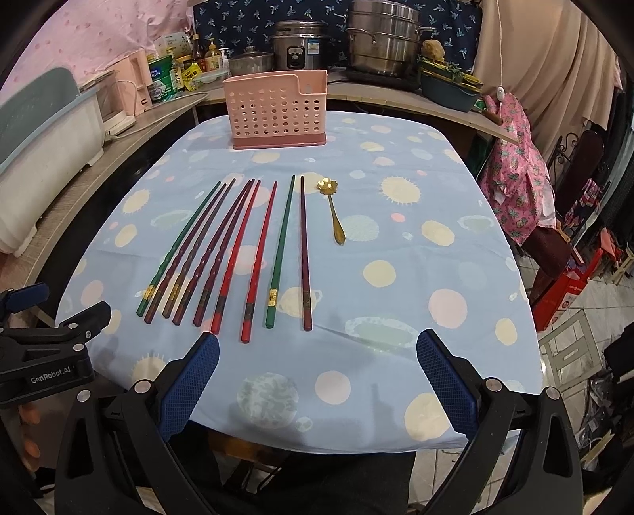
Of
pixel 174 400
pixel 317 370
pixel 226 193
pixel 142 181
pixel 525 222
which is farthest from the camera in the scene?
pixel 525 222

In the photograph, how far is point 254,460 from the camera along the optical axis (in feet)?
1.129

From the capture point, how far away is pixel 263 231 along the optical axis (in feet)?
0.950

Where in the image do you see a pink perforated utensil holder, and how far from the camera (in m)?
[277, 109], 0.367 m

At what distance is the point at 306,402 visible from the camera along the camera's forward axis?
181 mm

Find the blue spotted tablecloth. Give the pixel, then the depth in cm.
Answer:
(416, 277), 25.3 cm

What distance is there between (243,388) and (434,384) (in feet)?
0.528

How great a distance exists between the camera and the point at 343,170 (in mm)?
372

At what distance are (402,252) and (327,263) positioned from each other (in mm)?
90

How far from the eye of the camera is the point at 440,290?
0.796 ft

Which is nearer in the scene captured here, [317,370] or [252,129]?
[317,370]

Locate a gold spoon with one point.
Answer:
[333,209]

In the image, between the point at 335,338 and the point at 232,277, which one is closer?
the point at 335,338

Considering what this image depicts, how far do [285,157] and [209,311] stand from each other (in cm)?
29.7

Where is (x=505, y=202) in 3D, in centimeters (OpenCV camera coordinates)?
(75.1, -25.7, 75.6)

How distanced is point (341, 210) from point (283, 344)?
18.8 cm

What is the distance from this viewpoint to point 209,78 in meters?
0.649

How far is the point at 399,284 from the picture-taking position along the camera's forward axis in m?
0.248

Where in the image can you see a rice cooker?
[300, 47]

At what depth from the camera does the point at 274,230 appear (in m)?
0.294

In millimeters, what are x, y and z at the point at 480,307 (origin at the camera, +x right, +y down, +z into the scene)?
(181, 46, 228)
